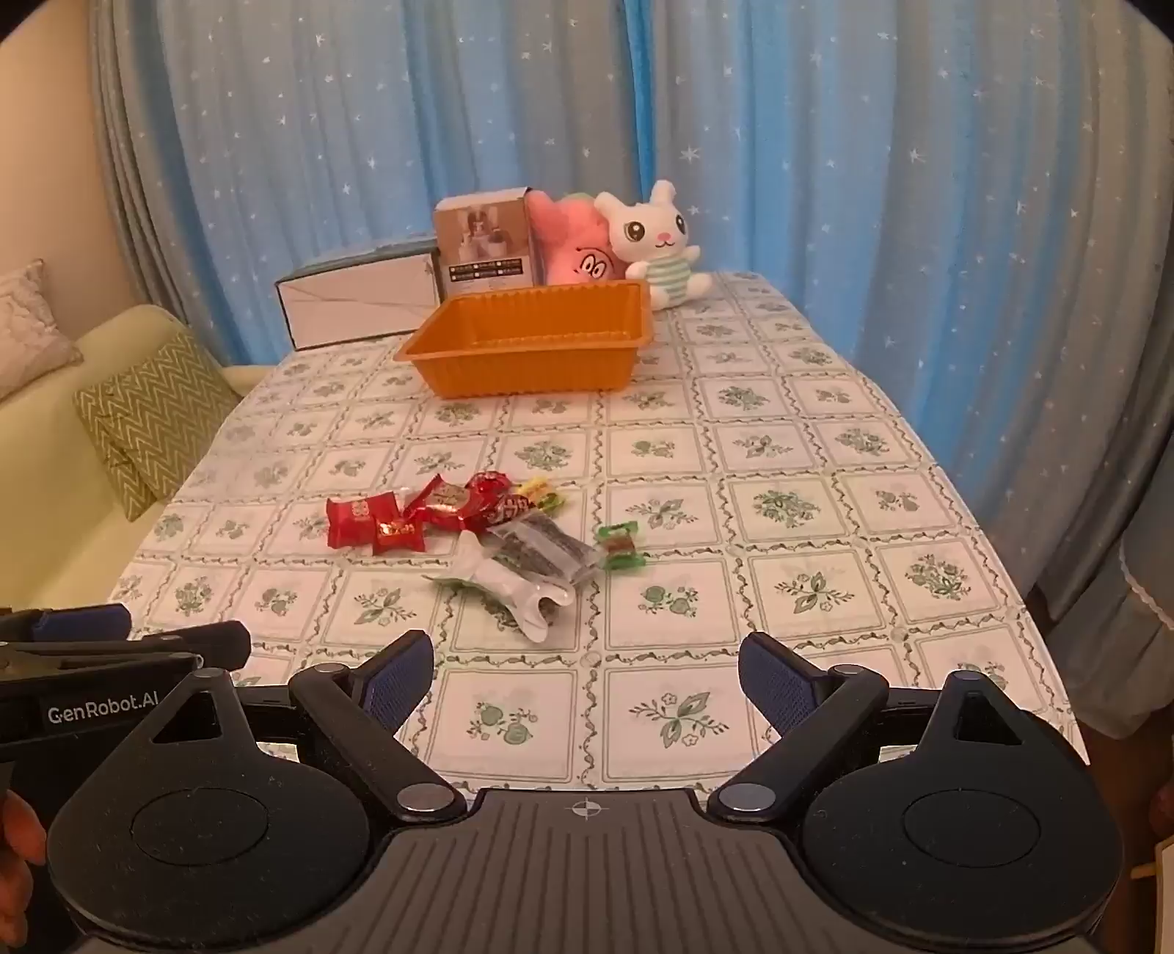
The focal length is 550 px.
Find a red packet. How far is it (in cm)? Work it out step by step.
Position in the image: (442, 505)
Edge pixels: (437, 527), (454, 485)
Size in the image = √((454 − 437)² + (527 − 485)²) = 45 px
Physical size ≈ 3.6 cm
Depth = focal length × physical size ÷ size in the image = 550 × 3.6 ÷ 45 = 44.0 cm
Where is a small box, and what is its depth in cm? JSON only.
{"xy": [483, 233], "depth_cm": 71.0}
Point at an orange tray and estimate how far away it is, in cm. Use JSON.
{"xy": [593, 346], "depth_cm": 52.0}
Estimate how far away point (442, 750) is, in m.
0.291
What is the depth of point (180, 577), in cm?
41.3
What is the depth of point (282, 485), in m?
0.511
